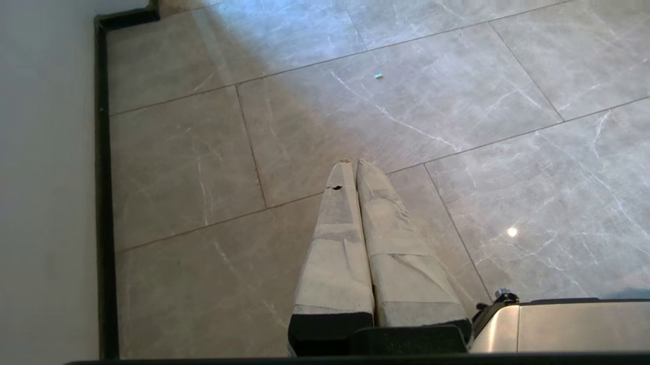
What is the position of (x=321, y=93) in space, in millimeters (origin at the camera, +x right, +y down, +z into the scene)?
(-12, -271, 932)

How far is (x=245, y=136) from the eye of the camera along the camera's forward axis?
2.881ft

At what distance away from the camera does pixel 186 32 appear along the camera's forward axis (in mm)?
1051

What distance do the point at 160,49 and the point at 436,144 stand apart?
0.870 m

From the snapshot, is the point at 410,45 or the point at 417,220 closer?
the point at 417,220

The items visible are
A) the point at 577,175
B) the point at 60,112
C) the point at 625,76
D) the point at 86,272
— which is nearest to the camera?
the point at 86,272

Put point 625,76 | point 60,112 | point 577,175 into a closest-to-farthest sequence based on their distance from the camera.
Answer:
point 60,112, point 577,175, point 625,76

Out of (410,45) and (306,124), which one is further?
(410,45)

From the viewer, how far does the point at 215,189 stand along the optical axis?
815mm

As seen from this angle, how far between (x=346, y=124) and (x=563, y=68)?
65.8cm

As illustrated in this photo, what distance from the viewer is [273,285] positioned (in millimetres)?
718

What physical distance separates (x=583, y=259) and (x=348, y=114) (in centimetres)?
63.8

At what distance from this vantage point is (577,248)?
0.736 meters

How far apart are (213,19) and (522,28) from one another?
97.8cm

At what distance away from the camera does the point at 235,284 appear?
2.362ft

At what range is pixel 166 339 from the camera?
0.676m

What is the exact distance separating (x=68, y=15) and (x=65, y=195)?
54.6 cm

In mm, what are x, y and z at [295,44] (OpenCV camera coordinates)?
(-92, -446, 1015)

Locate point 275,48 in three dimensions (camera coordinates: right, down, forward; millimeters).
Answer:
(-150, -430, 1009)

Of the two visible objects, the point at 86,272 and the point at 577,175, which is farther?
the point at 577,175

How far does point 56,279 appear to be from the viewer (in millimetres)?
581

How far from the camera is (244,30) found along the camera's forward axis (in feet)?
3.444

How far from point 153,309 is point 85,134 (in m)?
0.455
